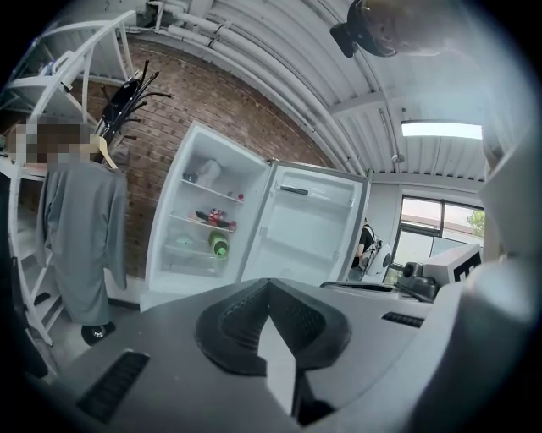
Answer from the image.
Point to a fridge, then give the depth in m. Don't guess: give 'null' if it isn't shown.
(203, 221), 0.75 metres
